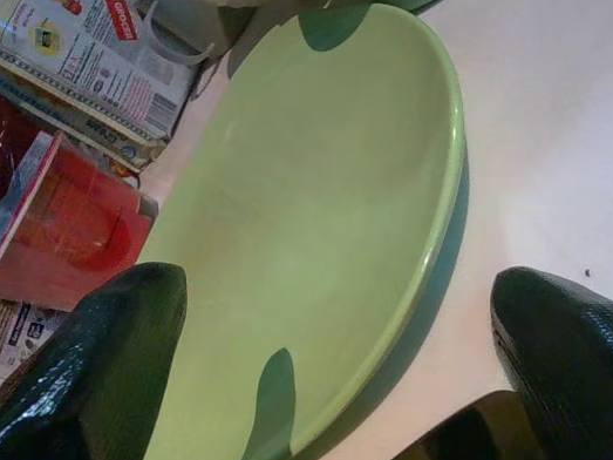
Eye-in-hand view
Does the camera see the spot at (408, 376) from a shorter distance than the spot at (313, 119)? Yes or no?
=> Yes
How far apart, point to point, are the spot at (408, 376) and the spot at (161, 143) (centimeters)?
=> 36.6
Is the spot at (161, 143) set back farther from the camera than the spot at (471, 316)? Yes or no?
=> Yes
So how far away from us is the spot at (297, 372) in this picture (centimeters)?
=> 14.2
